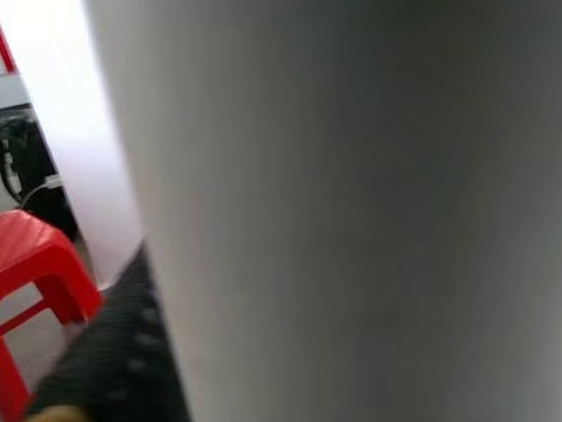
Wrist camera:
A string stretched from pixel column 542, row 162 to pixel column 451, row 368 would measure 2.2 centimetres.
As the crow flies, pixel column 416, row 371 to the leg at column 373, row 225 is 1.7 centimetres.
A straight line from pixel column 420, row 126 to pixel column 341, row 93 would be 0.7 centimetres long.
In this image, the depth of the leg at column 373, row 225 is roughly 4.4 centimetres.
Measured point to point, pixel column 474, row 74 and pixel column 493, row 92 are 0.2 centimetres apart.
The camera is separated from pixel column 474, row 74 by 3.9 centimetres.
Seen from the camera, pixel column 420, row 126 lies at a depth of 4.1 centimetres.
